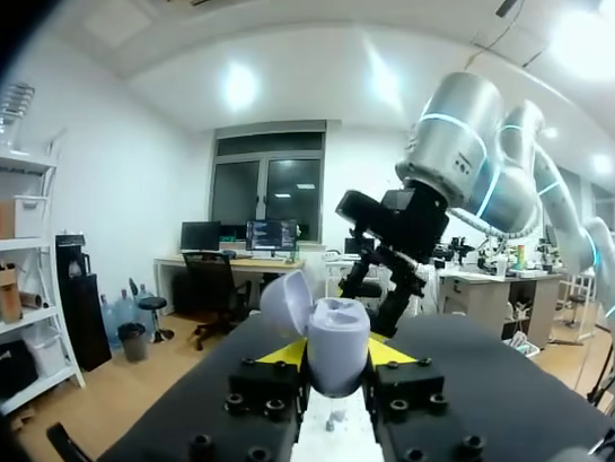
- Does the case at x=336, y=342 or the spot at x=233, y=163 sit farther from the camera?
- the spot at x=233, y=163
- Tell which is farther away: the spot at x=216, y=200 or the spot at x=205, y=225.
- the spot at x=216, y=200
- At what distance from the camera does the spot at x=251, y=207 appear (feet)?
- 10.4ft
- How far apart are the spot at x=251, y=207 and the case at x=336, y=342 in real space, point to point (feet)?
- 10.5ft
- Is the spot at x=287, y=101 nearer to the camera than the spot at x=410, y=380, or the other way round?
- the spot at x=410, y=380
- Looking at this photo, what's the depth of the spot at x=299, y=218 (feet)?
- 10.0ft
